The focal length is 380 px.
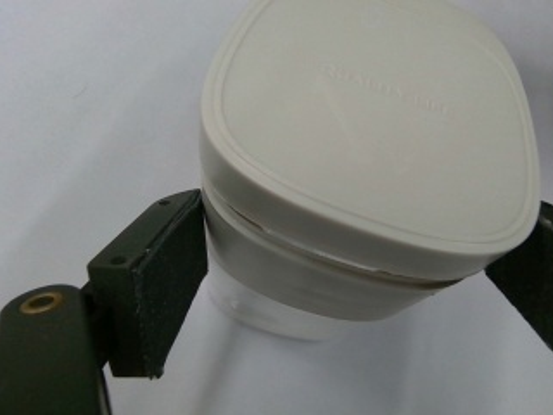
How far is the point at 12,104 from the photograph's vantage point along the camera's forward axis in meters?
0.20

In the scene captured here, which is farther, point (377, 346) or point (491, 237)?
point (377, 346)

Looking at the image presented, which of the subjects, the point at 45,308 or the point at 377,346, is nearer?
the point at 45,308

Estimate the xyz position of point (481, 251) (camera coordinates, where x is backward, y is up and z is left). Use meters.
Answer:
(-0.064, -0.008, -0.037)

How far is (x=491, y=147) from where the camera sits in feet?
0.24

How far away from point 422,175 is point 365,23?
0.04 metres

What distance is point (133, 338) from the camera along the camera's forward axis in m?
0.07

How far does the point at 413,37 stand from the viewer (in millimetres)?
86

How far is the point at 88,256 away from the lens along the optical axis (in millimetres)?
174

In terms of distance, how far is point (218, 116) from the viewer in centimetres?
6.9

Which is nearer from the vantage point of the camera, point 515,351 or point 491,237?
point 491,237

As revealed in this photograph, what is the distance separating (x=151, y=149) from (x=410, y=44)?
15.1cm

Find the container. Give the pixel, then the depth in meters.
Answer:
(365,163), 0.068 meters

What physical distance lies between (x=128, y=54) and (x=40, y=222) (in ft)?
0.36

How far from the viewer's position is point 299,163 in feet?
0.22

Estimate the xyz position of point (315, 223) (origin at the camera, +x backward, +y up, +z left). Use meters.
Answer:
(-0.064, -0.003, -0.007)

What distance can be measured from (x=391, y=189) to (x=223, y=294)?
0.370 ft

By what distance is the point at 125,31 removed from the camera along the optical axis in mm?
233
